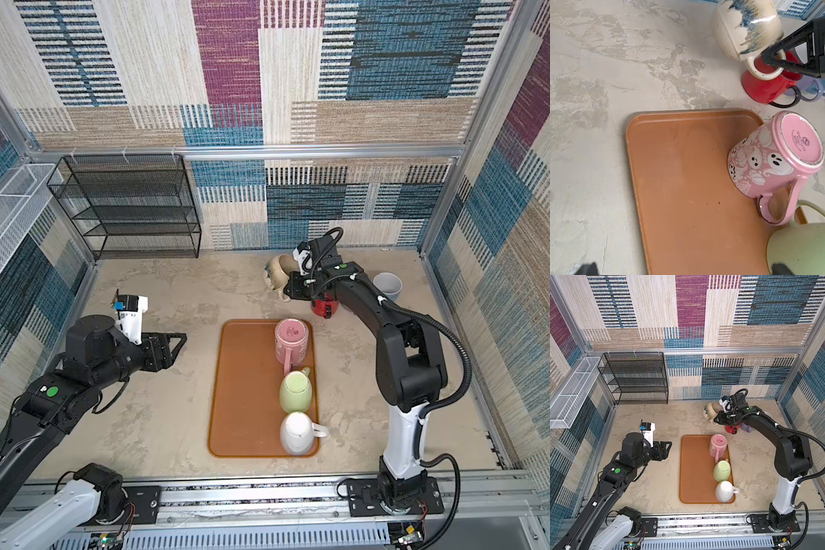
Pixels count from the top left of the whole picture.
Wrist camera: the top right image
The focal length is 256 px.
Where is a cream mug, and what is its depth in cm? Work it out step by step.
Position in the image: (747, 22)
Edge pixels: (721, 48), (780, 20)
Span in the image = √((780 − 721)² + (48 − 20)²) = 65 px
True span ≈ 8.7 cm
Depth = focal length × true span ÷ span in the image = 256 × 8.7 ÷ 65 = 34.3 cm
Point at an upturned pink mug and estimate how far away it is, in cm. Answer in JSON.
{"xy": [765, 163], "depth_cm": 34.4}
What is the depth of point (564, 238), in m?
0.283
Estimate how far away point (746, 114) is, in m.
0.488
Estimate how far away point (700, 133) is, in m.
0.425
